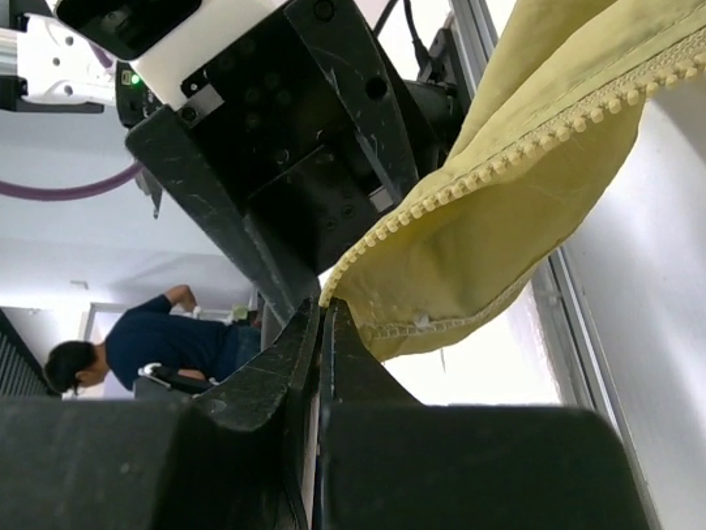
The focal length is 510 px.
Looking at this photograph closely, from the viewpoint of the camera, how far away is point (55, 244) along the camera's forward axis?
2377mm

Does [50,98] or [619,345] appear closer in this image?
[619,345]

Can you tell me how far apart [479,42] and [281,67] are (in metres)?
0.299

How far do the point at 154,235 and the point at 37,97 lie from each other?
84.60 inches

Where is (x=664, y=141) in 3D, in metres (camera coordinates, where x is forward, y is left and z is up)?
(0.245, -0.151, 0.060)

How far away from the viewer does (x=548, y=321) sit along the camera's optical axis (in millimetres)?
318

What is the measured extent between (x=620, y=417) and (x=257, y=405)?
0.246 m

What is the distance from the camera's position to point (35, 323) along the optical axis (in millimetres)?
3217

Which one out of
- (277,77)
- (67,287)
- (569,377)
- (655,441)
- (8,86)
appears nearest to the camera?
(277,77)

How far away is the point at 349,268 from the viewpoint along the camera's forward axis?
144 mm

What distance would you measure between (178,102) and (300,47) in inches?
1.99

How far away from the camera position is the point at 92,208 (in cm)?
229.3

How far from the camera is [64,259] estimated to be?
247.6 cm

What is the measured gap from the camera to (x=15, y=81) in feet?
1.271

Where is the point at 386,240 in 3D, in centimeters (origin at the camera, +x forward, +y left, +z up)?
(14.7, -1.0, 0.7)

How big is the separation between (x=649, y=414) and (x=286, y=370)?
0.222 meters

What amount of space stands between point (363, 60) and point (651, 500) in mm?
234

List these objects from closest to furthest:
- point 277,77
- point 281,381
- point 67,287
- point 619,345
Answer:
point 281,381 < point 277,77 < point 619,345 < point 67,287

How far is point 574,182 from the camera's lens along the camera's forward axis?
17.6 cm

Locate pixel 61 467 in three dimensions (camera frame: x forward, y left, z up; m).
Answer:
(0.032, 0.018, -0.012)

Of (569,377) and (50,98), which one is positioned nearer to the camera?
(569,377)

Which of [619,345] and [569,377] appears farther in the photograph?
[569,377]

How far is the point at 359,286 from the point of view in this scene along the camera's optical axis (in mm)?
151
